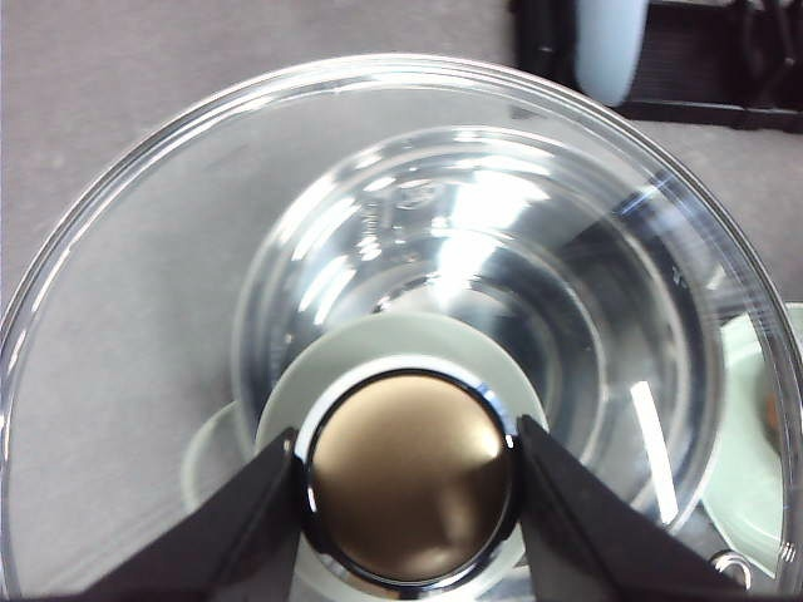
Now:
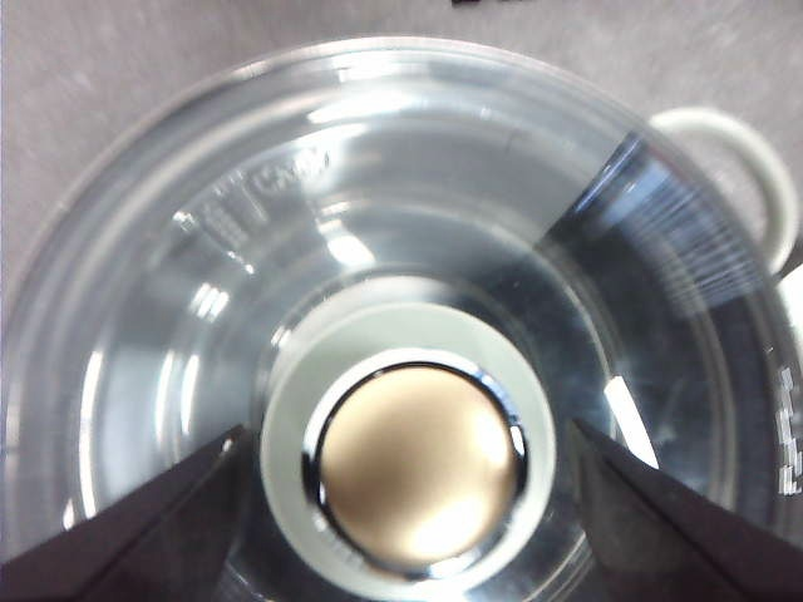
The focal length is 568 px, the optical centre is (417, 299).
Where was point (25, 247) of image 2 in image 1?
[194, 241]
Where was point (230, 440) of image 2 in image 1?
on the gripper
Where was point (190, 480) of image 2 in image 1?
on the gripper
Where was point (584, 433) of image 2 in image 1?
on the gripper
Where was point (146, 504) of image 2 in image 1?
on the gripper
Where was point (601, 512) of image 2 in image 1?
on the gripper
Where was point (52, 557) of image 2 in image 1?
on the gripper
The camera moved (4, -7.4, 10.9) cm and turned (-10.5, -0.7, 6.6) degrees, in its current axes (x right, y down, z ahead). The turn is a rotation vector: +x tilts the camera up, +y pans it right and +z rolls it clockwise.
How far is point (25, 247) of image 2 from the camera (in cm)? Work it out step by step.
Same point in image 1: (194, 241)
Lens distortion: small
Corrected for the turn = (194, 241) rotated by (10.5, 0.7, -6.6) degrees = (184, 160)
Shift in x = 184 - 25 = 159 px
Pixels from centre = 184 - 417 = -233 px
Depth = (focal length * move right - pixels from centre * move ahead) / shift = (568 * 4 - (-233) * 10.9) / 159 = (2272 - (-2539.7)) / 159 = 4811.7 / 159 = 30.3 cm
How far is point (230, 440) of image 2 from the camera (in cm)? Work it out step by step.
Same point in image 1: it moves with the camera, so can't triangulate
Depth ≈ 11.5 cm
